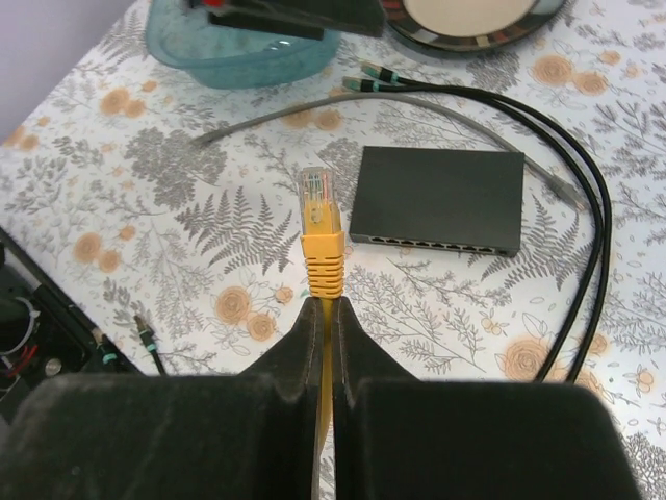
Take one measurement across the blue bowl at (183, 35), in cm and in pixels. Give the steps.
True span ≈ 21.2 cm
Edge pixels: (146, 33), (321, 69)
Apparent span = √((321 - 146)² + (69 - 33)²) = 179 px
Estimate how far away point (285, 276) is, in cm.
42.9
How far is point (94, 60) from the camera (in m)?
0.611
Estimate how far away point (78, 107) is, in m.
0.584
